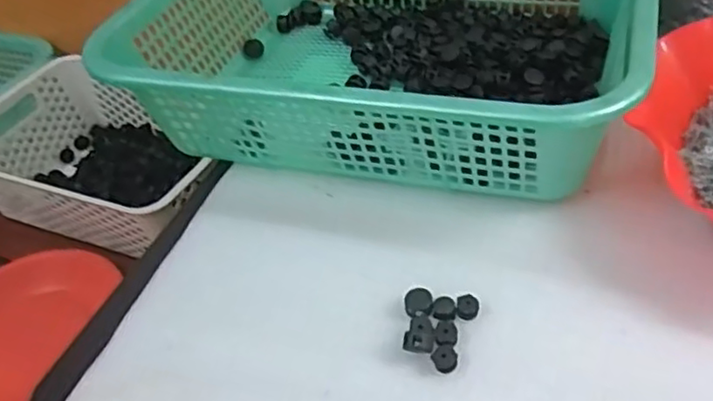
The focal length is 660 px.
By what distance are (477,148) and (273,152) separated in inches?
6.68

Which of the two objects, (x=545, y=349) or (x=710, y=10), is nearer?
(x=545, y=349)

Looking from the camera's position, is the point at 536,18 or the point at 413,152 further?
the point at 536,18

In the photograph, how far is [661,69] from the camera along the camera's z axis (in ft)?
1.475

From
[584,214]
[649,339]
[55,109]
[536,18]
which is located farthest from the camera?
[55,109]

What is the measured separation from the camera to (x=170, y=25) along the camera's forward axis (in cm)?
56.2

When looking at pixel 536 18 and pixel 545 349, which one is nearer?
pixel 545 349

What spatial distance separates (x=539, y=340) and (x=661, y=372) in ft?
0.220

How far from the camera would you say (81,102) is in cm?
93.6

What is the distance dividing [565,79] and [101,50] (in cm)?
34.0

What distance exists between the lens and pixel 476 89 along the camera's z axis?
512mm

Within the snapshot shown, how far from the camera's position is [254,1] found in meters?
0.653

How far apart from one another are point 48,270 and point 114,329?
0.328 metres

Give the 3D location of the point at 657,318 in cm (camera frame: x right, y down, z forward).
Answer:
(17.6, 6.9, 37.2)

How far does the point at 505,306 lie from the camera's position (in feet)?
1.283

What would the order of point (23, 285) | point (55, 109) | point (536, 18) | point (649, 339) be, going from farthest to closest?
point (55, 109) > point (23, 285) > point (536, 18) > point (649, 339)

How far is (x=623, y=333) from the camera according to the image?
14.55 inches

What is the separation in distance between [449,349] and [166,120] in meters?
0.265

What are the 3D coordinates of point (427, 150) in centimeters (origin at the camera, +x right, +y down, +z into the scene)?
(4.7, -3.3, 43.3)

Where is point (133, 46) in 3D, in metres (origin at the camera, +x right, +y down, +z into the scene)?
(-0.169, -0.118, 0.528)

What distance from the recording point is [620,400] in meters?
0.343

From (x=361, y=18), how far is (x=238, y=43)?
0.385 feet

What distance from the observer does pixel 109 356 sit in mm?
423
